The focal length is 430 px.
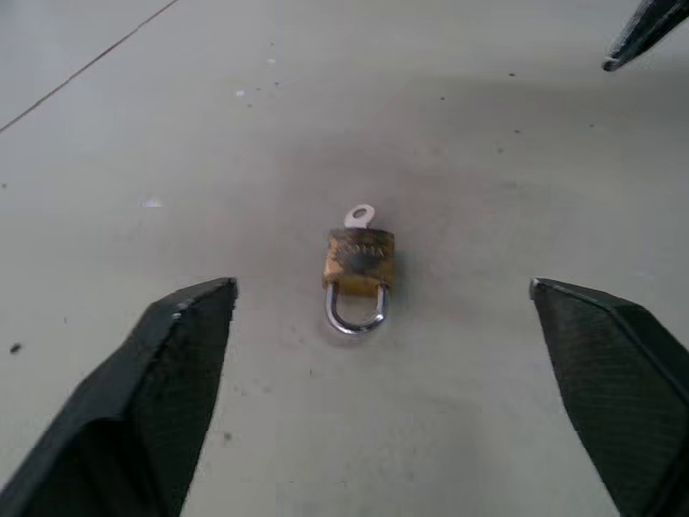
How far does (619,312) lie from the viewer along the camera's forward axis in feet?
0.237

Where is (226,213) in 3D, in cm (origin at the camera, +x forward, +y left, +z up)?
(16.8, 4.7, 1.8)

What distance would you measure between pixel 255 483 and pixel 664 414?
0.087 m

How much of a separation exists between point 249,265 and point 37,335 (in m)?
0.070

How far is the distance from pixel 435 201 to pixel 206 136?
11.1cm

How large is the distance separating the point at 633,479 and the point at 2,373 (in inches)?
6.23

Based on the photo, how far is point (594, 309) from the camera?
0.076 m

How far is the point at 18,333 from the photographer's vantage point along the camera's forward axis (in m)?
0.133

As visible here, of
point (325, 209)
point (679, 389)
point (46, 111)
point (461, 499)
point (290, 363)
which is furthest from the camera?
point (46, 111)

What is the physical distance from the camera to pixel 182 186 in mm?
177

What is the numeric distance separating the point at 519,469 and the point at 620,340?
0.055 m

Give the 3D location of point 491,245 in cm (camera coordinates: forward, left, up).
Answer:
(16.0, -5.5, 0.6)

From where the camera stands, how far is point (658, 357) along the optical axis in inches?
2.48

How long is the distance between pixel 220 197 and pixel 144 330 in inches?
4.42

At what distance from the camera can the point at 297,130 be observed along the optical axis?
8.03 inches

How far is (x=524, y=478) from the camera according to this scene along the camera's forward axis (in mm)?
105

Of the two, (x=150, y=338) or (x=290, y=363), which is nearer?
(x=150, y=338)

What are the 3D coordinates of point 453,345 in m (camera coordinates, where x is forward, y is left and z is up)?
(0.133, -0.034, -0.027)

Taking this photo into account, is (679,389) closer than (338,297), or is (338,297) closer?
(679,389)

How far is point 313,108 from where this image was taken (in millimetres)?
217

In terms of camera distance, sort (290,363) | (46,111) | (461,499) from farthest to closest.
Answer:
(46,111) → (290,363) → (461,499)

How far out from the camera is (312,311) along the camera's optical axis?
0.140 meters

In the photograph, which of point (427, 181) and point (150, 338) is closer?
point (150, 338)
